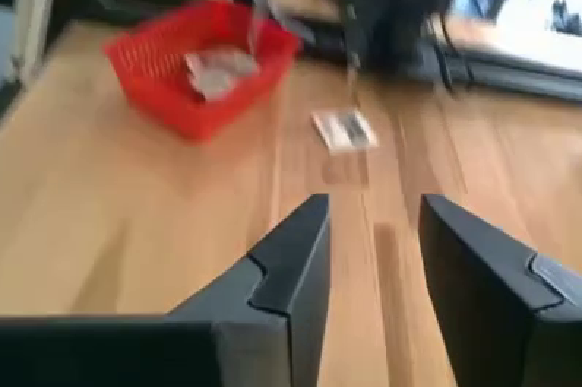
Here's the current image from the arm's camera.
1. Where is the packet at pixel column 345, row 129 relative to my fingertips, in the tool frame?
0.2 cm to the left; 11.2 cm down; 36.0 cm forward.
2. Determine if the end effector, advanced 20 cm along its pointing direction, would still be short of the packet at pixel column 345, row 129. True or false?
True.
